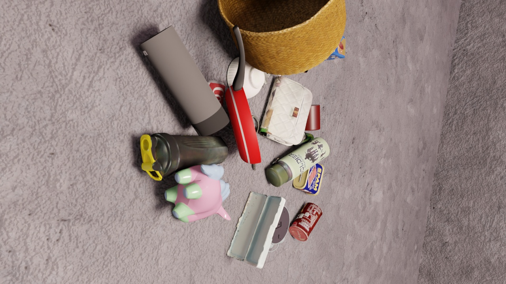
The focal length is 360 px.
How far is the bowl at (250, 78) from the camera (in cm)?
99.7
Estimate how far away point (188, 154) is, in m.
0.784
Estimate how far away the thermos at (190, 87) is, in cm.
80.1
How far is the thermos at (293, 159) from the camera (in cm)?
116.6
